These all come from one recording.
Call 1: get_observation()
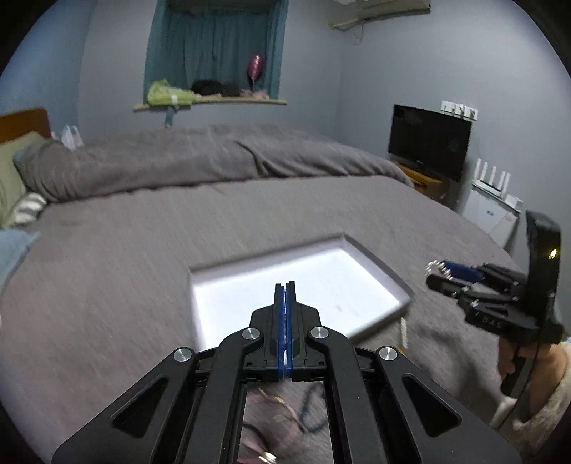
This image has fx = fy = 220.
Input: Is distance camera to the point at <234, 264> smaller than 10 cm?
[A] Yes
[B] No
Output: [B]
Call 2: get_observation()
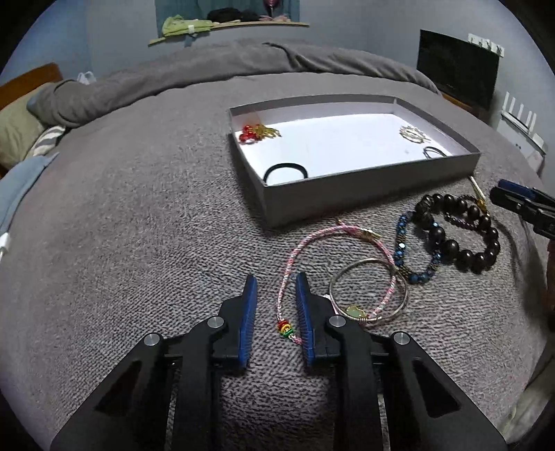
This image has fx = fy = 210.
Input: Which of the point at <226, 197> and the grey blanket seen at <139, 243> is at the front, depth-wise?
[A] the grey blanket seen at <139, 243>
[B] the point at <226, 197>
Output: [A]
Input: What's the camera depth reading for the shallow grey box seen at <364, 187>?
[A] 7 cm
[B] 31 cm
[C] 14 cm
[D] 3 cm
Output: [C]
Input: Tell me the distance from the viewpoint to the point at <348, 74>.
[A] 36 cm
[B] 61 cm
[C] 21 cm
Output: [B]
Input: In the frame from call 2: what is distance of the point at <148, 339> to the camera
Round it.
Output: 6 cm.
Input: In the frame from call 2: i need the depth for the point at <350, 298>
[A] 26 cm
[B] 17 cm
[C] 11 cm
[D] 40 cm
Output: [C]
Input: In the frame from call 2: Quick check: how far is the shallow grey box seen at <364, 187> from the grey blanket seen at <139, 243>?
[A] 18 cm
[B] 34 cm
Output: [A]
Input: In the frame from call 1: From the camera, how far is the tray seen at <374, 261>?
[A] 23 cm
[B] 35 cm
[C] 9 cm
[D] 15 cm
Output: [B]
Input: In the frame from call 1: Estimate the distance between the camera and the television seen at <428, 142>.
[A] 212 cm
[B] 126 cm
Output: [B]
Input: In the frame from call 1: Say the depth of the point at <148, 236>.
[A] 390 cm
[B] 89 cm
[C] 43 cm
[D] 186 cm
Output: [C]
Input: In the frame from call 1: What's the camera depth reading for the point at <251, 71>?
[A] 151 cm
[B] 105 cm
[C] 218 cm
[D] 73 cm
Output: [C]
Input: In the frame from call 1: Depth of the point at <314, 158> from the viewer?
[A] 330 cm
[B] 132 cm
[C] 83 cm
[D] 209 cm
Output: [C]
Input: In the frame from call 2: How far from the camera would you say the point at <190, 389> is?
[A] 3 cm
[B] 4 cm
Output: [B]
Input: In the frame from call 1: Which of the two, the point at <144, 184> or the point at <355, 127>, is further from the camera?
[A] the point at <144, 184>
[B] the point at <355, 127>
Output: [B]
